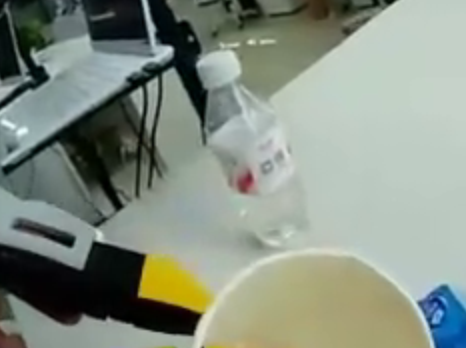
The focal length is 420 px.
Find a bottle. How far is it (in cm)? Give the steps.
Position in the image: (245, 131)
Endpoints: (220, 161), (282, 134)
Apparent size = sqrt((282 - 220)**2 + (161 - 134)**2) = 68 px
Real size ~ 5.4 cm
Distance from the camera = focal length * real size / apparent size = 420 * 5.4 / 68 = 33.4 cm
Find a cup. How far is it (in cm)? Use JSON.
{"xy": [321, 311], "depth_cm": 11.4}
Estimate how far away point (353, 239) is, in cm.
33.6
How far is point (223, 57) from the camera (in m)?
0.31
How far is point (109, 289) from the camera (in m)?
0.15
